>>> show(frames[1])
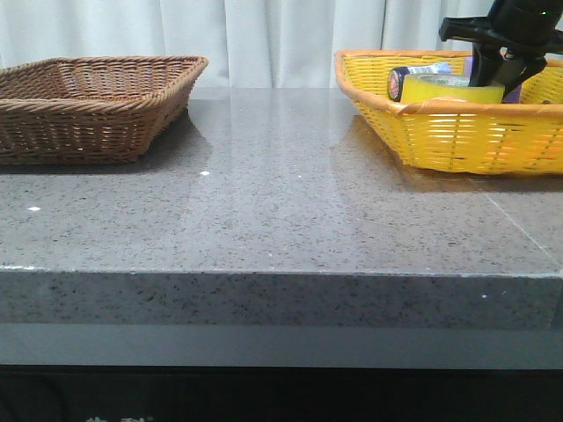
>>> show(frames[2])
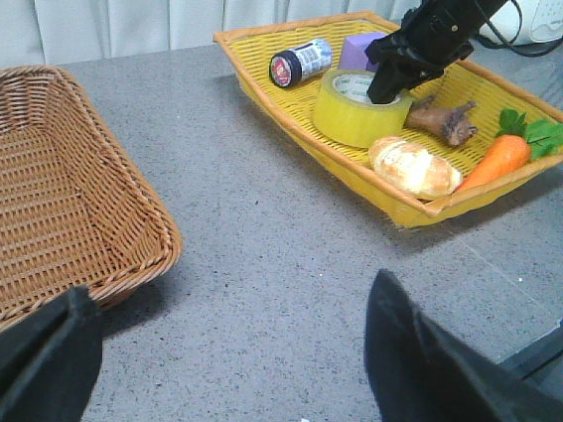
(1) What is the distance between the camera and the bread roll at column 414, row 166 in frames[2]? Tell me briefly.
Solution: 0.471 metres.
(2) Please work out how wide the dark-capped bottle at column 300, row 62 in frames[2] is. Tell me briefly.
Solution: Probably around 0.044 metres.
